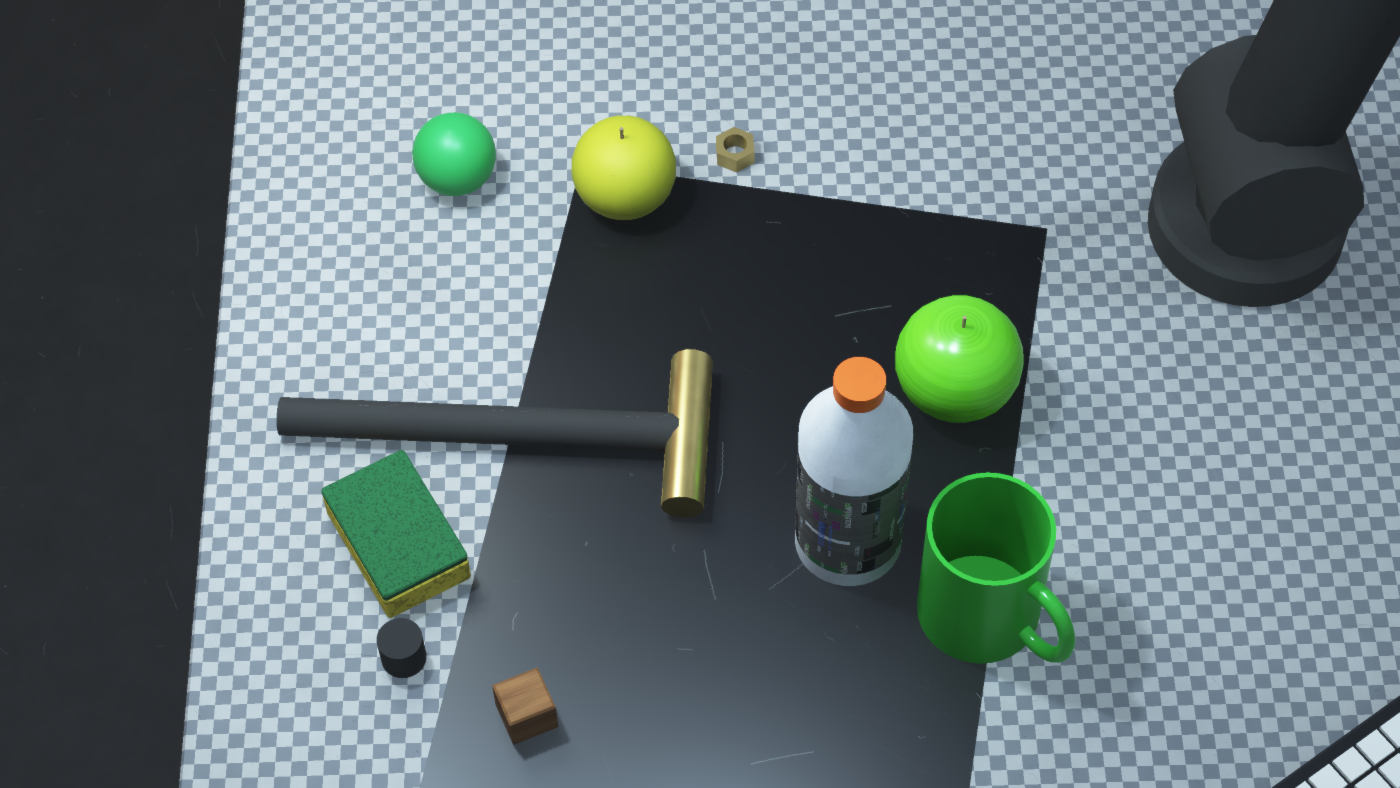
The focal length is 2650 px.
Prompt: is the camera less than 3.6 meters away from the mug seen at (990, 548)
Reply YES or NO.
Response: YES

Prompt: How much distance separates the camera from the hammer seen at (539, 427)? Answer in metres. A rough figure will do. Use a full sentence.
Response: From the lens, the hammer seen at (539, 427) is about 1.7 meters away.

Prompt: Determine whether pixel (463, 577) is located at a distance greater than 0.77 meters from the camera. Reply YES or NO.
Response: YES

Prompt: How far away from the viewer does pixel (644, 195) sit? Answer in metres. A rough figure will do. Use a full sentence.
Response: The distance from the camera to pixel (644, 195) is 1.8 meters.

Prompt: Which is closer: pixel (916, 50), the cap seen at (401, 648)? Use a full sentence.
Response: Of pixel (916, 50) and the cap seen at (401, 648), the shallower in depth is the cap seen at (401, 648).

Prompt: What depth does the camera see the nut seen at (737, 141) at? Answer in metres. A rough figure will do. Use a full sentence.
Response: The distance between the lens and the nut seen at (737, 141) is 1.8 meters.

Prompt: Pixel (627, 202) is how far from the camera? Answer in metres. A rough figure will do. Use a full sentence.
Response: From the lens, pixel (627, 202) is about 1.8 meters away.

